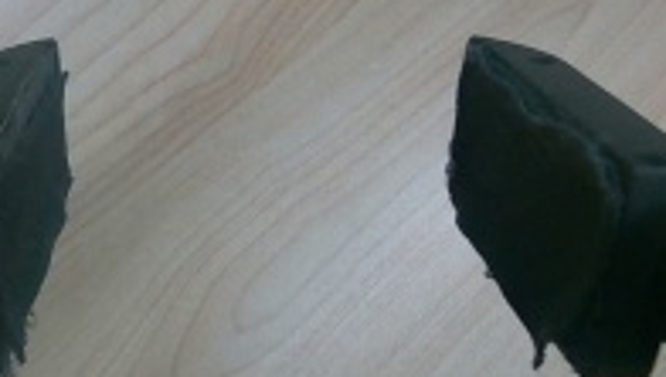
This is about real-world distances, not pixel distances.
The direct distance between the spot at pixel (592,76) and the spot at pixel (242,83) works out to 4in.
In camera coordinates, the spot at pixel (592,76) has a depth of 10in.
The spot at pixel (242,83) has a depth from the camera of 8in.
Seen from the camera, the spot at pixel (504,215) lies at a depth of 4in.
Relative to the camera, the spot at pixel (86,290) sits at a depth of 8in.
